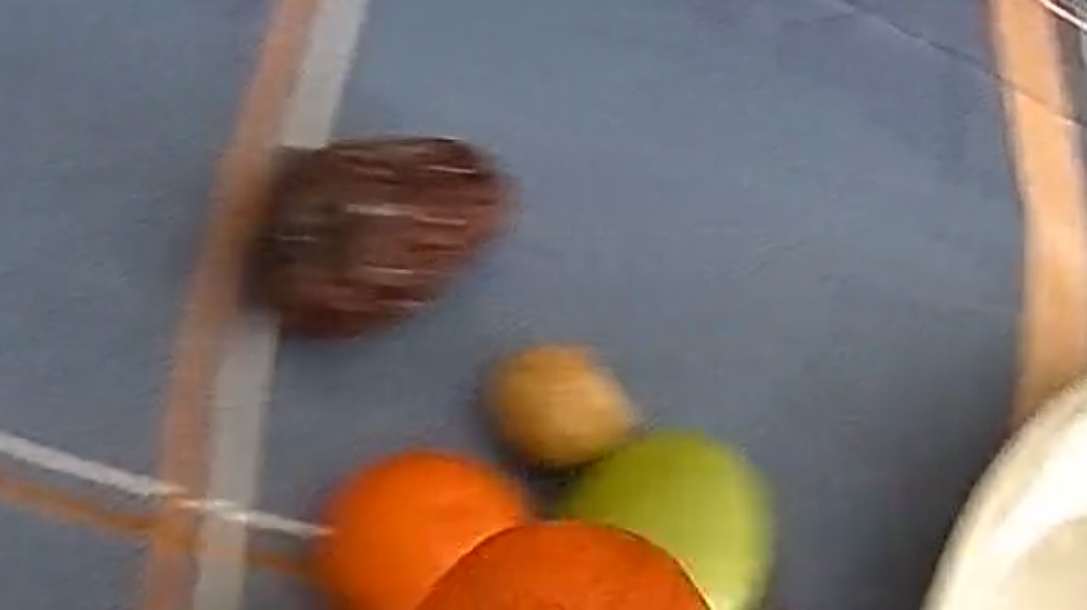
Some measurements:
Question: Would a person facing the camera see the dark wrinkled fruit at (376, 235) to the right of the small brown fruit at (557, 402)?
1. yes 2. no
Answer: 1

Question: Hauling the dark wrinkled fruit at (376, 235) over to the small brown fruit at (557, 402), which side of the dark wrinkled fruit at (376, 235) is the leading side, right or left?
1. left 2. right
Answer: 2

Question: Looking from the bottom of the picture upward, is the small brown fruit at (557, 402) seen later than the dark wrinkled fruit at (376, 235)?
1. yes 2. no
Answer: 2

